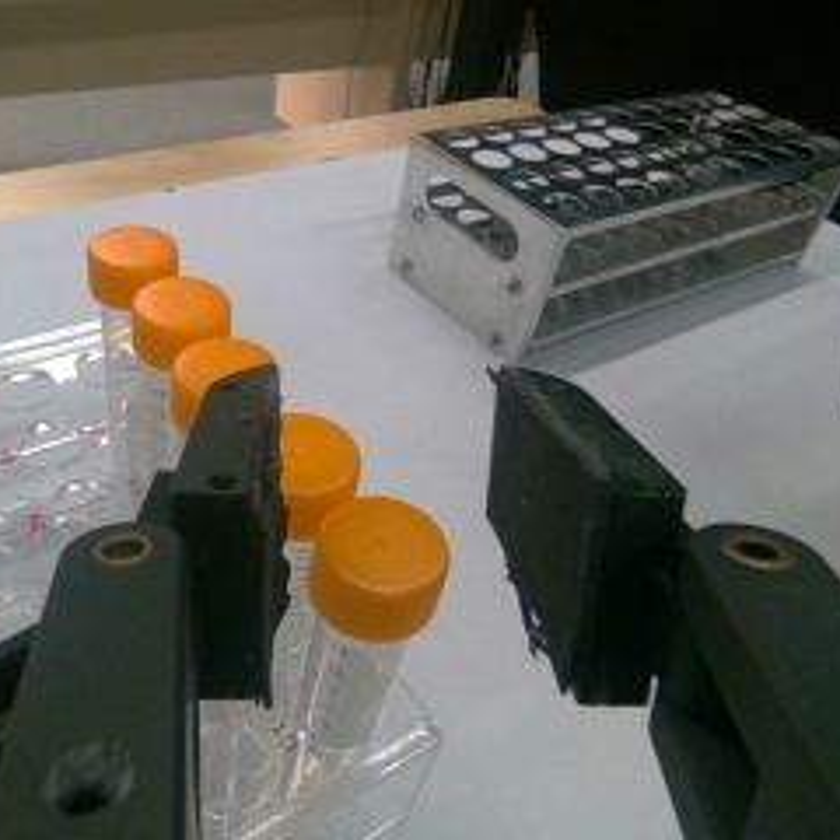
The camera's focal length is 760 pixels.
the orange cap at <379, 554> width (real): 1.9 cm
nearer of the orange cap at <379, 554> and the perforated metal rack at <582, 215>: the orange cap
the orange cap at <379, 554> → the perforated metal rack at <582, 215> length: 25.6 cm
